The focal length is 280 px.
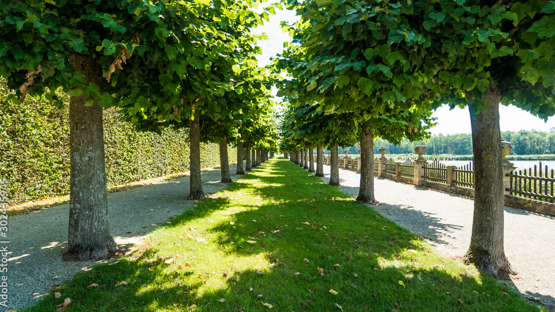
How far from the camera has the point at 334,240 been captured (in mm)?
5534

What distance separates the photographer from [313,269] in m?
4.15

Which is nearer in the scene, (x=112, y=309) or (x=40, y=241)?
(x=112, y=309)

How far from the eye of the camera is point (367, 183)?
10.1 meters

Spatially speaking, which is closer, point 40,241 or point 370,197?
point 40,241

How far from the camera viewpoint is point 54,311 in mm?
2864

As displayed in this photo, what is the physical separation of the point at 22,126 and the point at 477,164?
10512mm

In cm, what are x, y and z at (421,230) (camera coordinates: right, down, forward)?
(348, 180, 669)

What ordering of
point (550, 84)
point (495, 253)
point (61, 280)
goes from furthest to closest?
point (495, 253)
point (61, 280)
point (550, 84)

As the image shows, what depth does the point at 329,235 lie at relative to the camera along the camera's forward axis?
591 cm

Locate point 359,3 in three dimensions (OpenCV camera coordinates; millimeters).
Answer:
(934, -1738, 3120)

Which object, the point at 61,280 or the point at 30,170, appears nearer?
the point at 61,280

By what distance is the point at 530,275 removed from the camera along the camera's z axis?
4.19m

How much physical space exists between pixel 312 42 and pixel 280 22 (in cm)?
394

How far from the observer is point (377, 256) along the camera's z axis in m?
4.69

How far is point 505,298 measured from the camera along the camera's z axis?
11.2 feet

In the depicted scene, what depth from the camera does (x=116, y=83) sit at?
160 inches

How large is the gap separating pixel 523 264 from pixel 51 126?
1187cm

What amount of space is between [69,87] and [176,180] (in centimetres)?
1387

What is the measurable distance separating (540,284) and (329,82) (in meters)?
4.15

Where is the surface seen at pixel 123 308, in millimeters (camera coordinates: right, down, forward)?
(-1653, 1643, 2974)

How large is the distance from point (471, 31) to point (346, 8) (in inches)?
54.7

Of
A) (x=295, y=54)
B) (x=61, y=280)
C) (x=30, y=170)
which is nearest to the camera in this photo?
(x=61, y=280)
